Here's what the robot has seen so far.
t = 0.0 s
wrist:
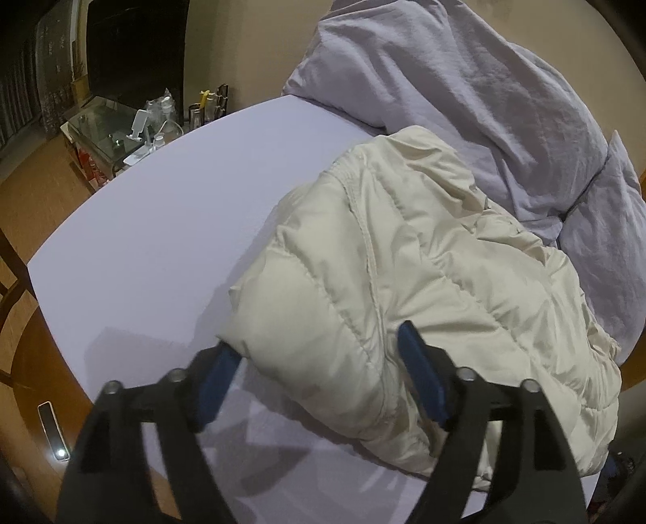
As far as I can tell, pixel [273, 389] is 5.9 in from the camera.
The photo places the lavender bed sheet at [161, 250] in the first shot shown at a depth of 7.2 in.
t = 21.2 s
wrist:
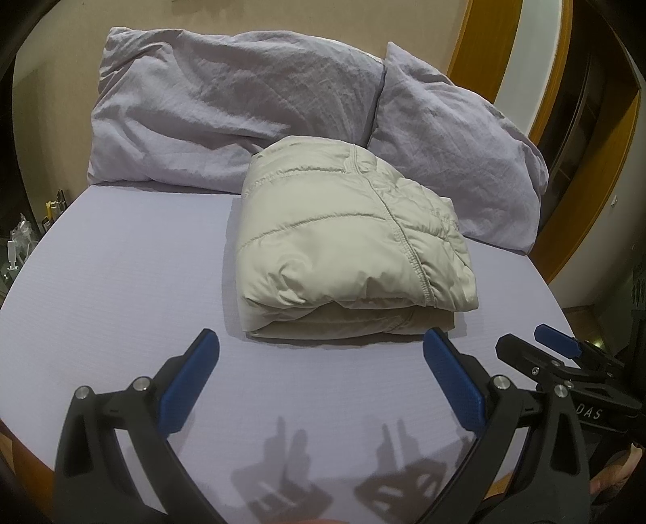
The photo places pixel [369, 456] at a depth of 6.8 in.
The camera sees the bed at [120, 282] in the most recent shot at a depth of 9.3 in.
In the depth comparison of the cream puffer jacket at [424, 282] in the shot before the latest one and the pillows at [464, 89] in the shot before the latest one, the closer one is the cream puffer jacket.
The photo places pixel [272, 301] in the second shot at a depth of 8.1 in.
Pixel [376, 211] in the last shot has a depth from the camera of 9.8 in.
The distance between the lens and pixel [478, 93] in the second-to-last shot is 10.7 in.
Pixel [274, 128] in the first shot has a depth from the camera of 12.6 in.
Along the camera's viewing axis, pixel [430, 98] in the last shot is 14.8 in out.
